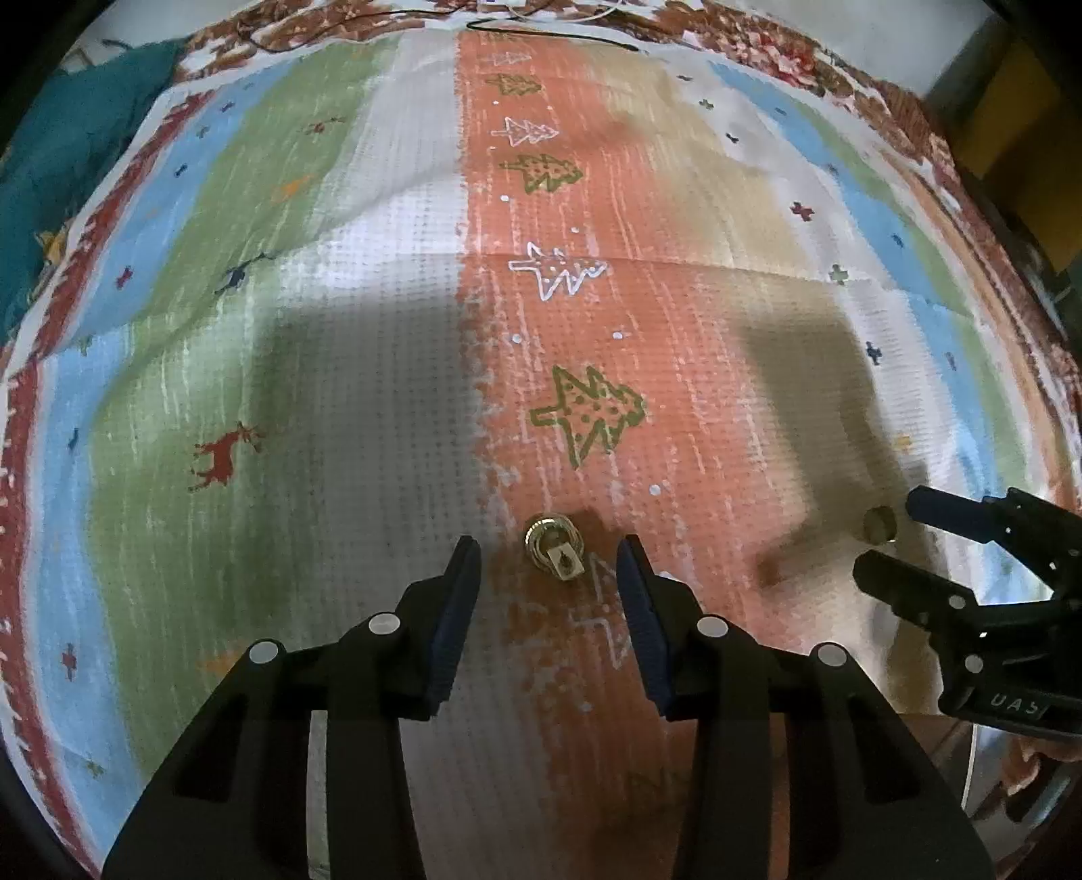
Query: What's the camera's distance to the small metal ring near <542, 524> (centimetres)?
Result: 13.4 centimetres
